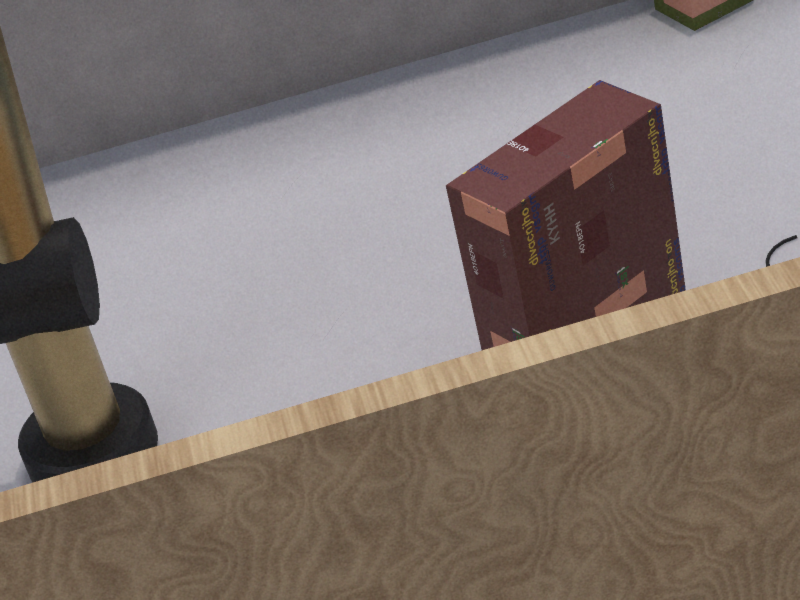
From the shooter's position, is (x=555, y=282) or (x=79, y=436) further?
(x=79, y=436)

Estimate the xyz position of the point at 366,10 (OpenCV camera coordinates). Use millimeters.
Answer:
(-33, -283, 1946)

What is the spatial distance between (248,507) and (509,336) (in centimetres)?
59.9

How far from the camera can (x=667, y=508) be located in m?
0.95

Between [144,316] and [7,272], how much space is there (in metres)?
0.29

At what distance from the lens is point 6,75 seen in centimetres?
143.9

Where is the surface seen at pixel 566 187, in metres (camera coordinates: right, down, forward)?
(0.119, -0.080, 1.418)

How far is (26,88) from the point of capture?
191.6 cm

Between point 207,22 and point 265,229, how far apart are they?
0.24m

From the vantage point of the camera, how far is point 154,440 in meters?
1.59

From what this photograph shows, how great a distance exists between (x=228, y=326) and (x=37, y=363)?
238 mm

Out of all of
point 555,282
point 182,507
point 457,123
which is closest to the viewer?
point 182,507

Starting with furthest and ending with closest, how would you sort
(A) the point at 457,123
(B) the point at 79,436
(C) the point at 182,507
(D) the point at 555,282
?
(A) the point at 457,123, (B) the point at 79,436, (D) the point at 555,282, (C) the point at 182,507

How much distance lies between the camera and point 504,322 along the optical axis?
1.47 m

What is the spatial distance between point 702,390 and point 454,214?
0.54m

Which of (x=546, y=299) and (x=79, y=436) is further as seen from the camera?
(x=79, y=436)

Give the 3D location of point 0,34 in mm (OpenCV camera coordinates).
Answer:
(-289, -192, 1439)

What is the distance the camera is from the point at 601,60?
192.5 cm

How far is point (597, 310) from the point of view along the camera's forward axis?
149.4cm

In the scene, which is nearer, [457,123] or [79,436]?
[79,436]

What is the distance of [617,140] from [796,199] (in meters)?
0.32

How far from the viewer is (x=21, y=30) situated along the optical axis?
74.00 inches

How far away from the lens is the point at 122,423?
1.57m
